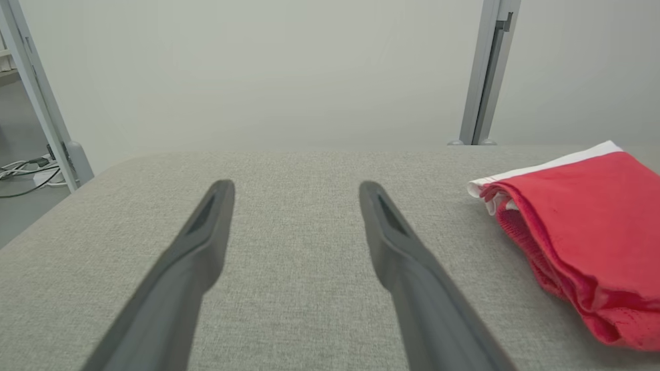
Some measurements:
How far off is the spot at (225, 203) from whoever took this picture? (in inches) Digits only. 3.6
From where the camera sits, does the spot at (564, 26) lie nearer than the spot at (102, 322)? no
Depth estimate for the spot at (262, 289), please. (in inches) Digits only. 9.6
the depth at the spot at (76, 339)? (in inches) Digits only. 8.3
Compute the depth of the spot at (604, 248) in camera coordinates. (in inches) Digits only. 8.3
So how far away from us is the spot at (550, 309) in this picture? (in inches) Digits only. 8.8
